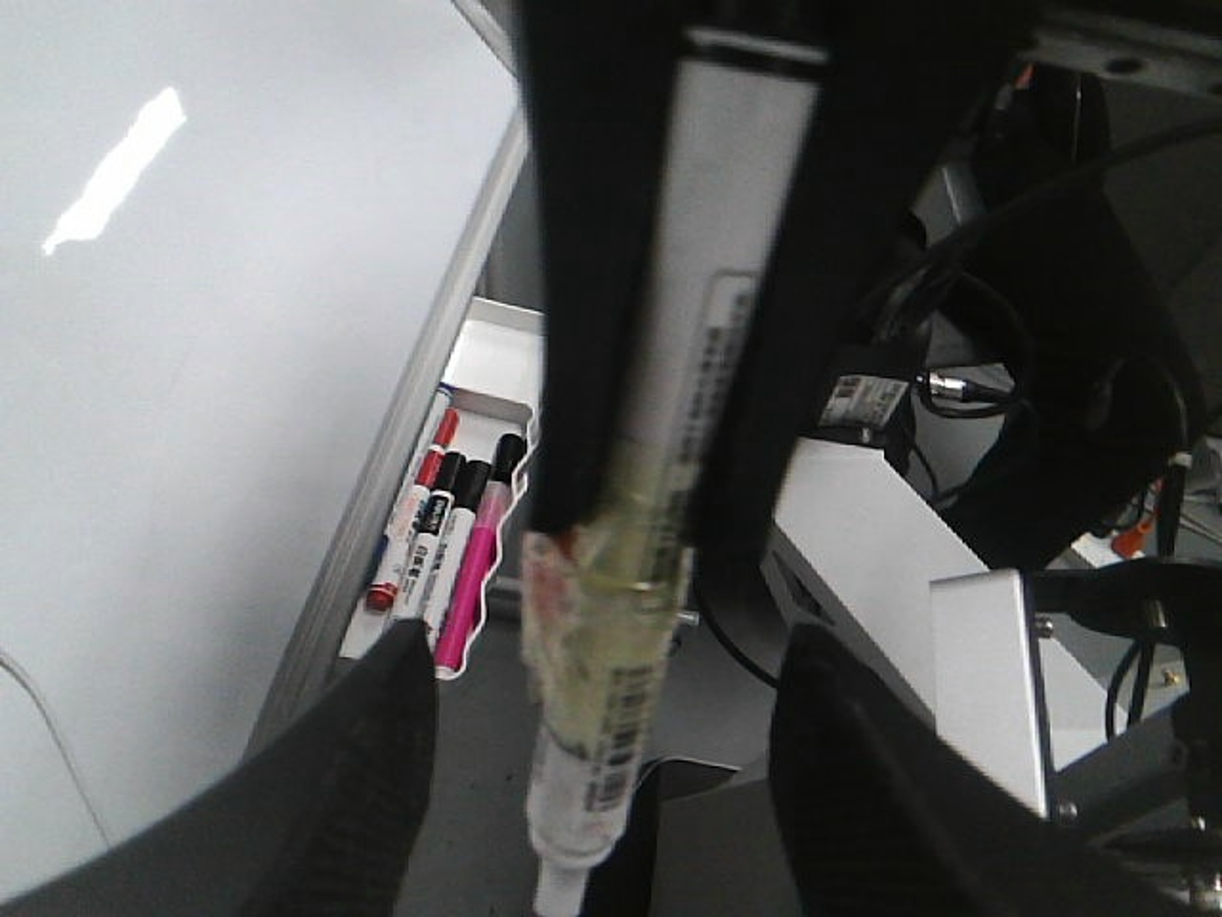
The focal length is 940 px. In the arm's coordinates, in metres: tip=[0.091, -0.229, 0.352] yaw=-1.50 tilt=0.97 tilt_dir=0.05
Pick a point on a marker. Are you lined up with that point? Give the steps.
Marker: at (640, 633)
Where the gripper would land, going straight down: (608, 688)
Gap right in the image ≈ 0.003 m
Gap up in the image ≈ 0.003 m
Image right, in the arm's axes = (cos(yaw), sin(yaw)) = (cos(-1.50), sin(-1.50)) = (0.071, -0.997)
Image up, in the arm's axes = (-sin(yaw), cos(yaw)) = (0.997, 0.071)
Move = gap right * image right + gap up * image up = 0.003 * (0.071, -0.997) + 0.003 * (0.997, 0.071) = (0.003, -0.003) m
New position = tip + move = (0.091, -0.229) + (0.003, -0.003) = (0.094, -0.232) m
Distance to move = sqrt(0.003^2 + (-0.003)^2) = 0.004 m
Lined up (within 0.02 m)? 0.004 < 0.02, so yes
